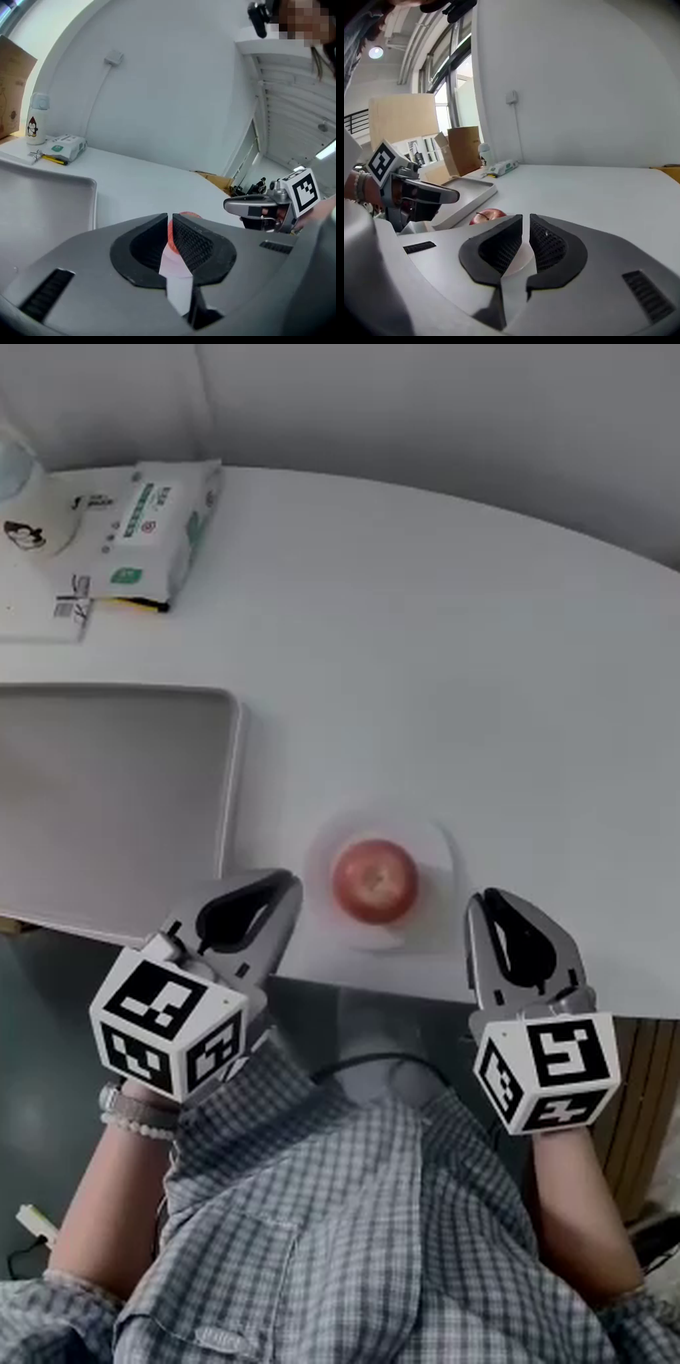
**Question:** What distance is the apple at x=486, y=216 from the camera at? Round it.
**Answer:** 17 cm

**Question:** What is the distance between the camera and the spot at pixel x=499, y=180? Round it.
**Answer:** 50 cm

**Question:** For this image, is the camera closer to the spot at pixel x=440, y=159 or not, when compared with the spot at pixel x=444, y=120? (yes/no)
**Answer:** Yes

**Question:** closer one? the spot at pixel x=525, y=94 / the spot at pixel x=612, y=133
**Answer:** The spot at pixel x=612, y=133

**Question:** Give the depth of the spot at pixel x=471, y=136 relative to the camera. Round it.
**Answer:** 94 cm

